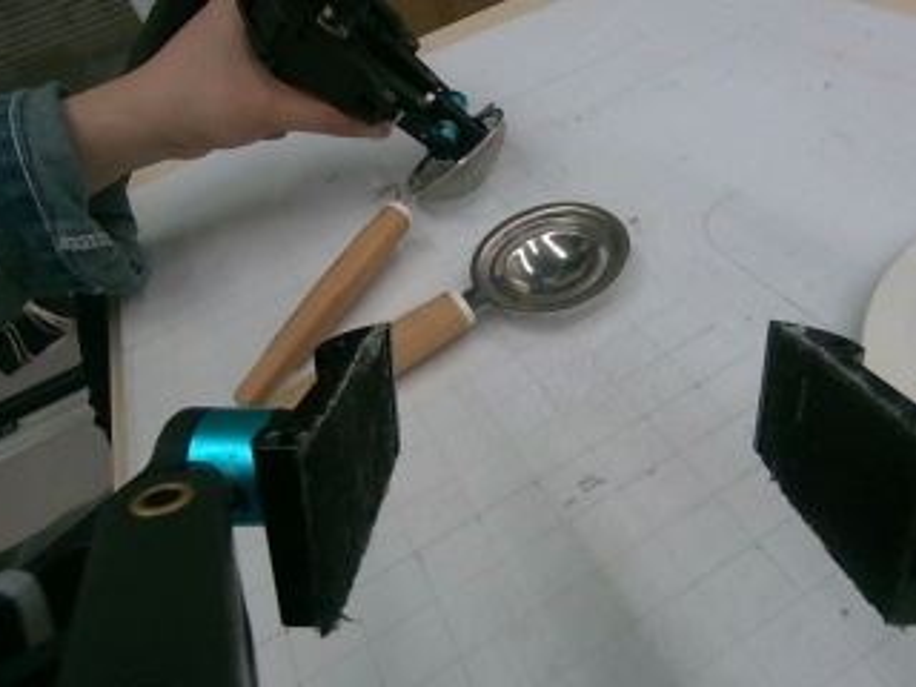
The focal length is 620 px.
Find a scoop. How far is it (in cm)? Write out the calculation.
Location: (551, 256)
Endpoints: (399, 317), (622, 229)
Apparent span = √((622 - 399)² + (317 - 229)²) = 240 px
Actual span ≈ 10.9 cm
Depth = focal length × actual span / apparent span = 620 × 10.9 / 240 = 28.2 cm
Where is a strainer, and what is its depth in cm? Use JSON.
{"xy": [468, 176], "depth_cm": 35.2}
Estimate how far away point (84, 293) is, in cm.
34.1
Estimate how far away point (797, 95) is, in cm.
35.4
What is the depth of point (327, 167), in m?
0.420
